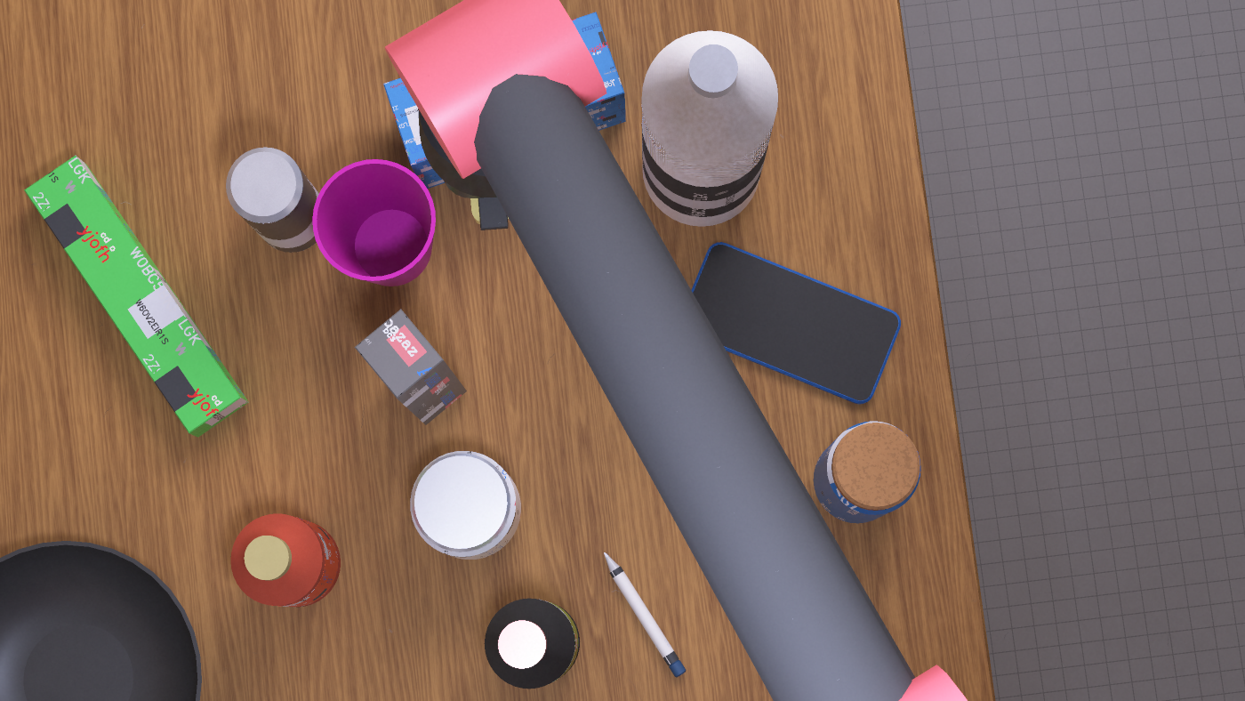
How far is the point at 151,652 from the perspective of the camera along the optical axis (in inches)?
66.44

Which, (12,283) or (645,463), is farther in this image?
(12,283)

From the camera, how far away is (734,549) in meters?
0.940

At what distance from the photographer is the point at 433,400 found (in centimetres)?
163.5

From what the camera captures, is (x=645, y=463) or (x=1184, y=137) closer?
(x=645, y=463)

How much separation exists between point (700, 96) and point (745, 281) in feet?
0.971

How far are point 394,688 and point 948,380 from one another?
46.3 cm

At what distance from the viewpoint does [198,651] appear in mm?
1644

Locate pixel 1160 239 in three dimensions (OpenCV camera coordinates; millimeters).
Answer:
(554, -114, 2401)

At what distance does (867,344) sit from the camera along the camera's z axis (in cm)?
170.7

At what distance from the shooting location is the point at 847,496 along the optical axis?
5.085 feet

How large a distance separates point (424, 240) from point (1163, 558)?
988mm

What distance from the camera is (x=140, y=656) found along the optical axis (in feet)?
5.541

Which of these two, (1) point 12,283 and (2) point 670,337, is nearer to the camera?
(2) point 670,337

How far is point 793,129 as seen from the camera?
1735mm

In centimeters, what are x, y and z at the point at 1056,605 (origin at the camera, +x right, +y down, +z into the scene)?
(43.9, 25.8, 235.8)

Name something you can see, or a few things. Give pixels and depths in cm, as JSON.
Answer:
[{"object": "cup", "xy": [375, 222], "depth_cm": 172.6}]

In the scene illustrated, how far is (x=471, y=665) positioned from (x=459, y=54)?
753mm
